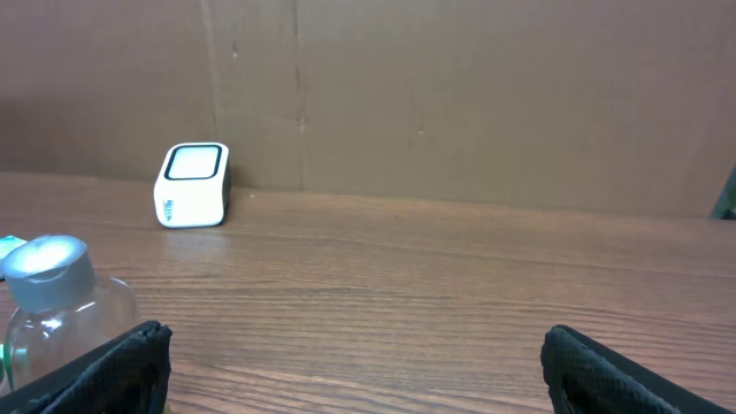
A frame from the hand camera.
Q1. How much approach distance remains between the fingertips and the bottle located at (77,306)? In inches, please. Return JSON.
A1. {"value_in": 2.7}

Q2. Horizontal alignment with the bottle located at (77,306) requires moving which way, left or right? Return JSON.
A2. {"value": "left"}

